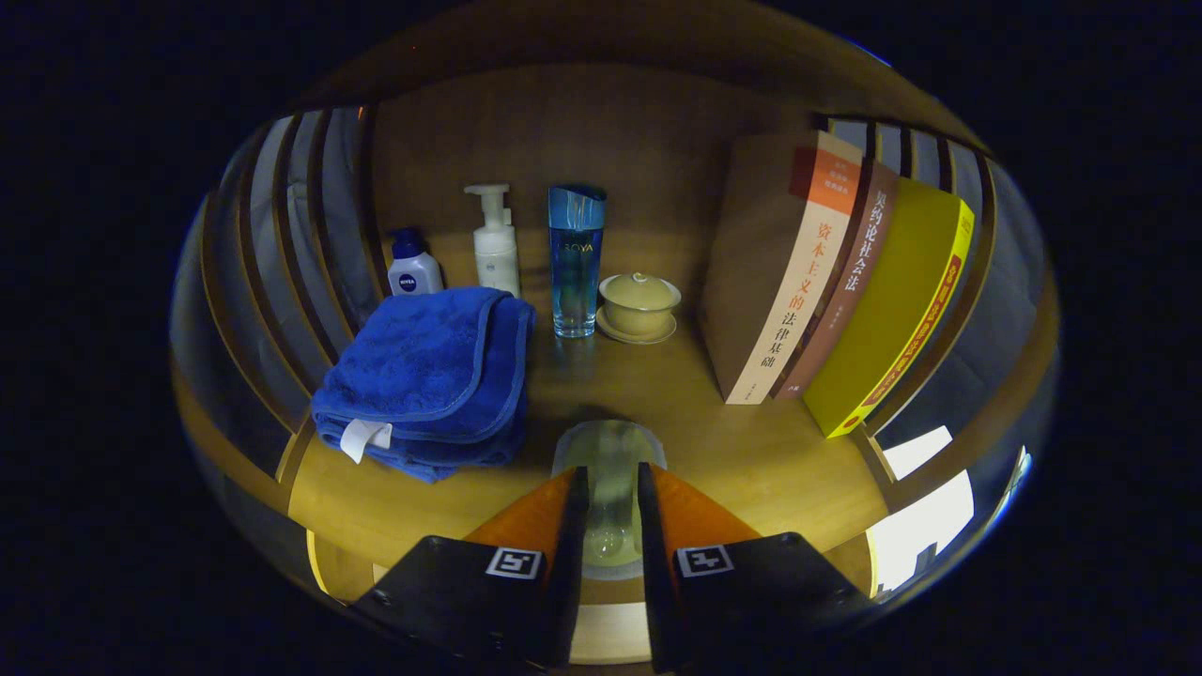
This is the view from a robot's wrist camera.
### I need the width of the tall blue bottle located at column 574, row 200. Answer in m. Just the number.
0.046

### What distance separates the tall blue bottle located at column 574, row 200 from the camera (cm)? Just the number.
22.8

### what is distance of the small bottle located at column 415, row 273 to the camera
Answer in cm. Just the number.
27.9

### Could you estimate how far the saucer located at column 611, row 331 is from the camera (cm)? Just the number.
32.8

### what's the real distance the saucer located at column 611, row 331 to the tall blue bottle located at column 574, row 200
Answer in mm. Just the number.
160

